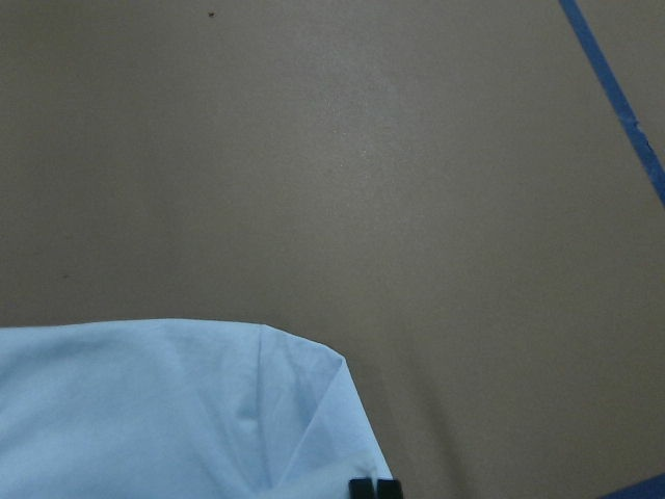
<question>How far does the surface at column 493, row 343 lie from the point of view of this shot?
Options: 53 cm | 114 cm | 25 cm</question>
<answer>25 cm</answer>
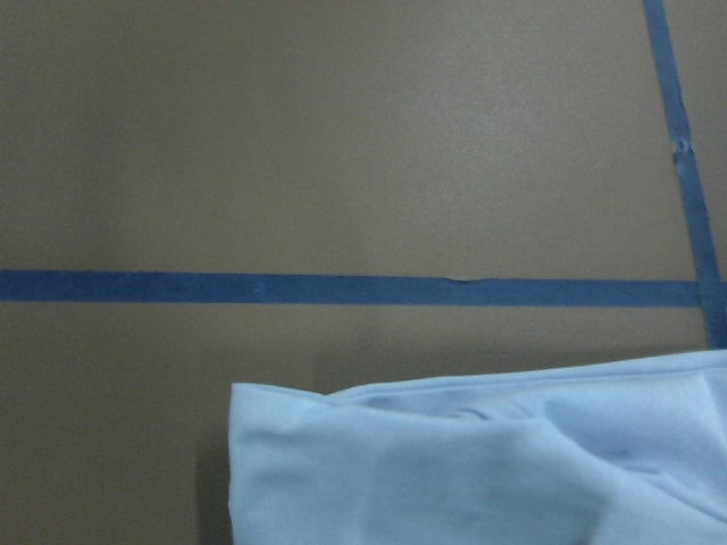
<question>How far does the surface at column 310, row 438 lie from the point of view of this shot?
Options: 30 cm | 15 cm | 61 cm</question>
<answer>15 cm</answer>
